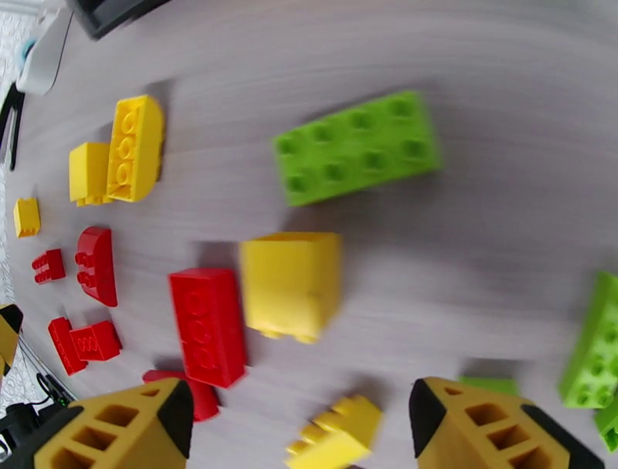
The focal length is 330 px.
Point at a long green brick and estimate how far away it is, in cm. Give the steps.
Pixel: (357, 146)
Edge pixels: (345, 109), (366, 188)
Apparent span = √((366 − 345)² + (188 − 109)²) = 82 px
Physical span ≈ 3.1 cm
Depth = focal length × physical span / apparent span = 330 × 3.1 / 82 = 12.5 cm
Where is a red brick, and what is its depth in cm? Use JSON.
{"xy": [207, 324], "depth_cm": 15.9}
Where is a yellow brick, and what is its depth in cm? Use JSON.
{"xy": [292, 284], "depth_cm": 12.0}
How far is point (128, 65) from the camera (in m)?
0.195
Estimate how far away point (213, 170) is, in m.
0.170
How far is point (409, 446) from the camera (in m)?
0.144
